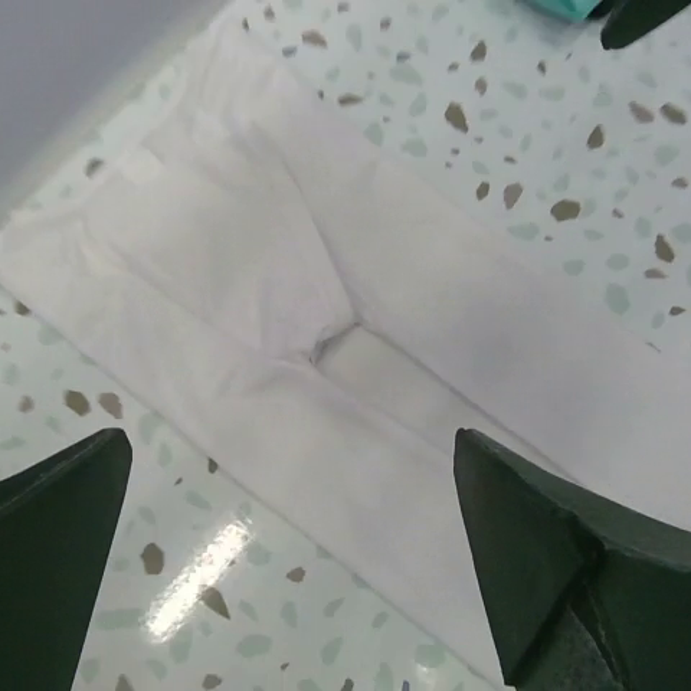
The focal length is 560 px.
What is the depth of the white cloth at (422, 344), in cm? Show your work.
Actual size ≈ 23.0 cm
Edge pixels: (287, 517), (501, 244)
Size in the image = √((501 − 287)² + (517 − 244)²) = 347 px
Depth = focal length × actual size / size in the image = 560 × 23.0 / 347 = 37.1 cm
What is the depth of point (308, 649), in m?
0.331
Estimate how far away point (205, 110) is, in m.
0.409
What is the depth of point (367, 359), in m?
0.367
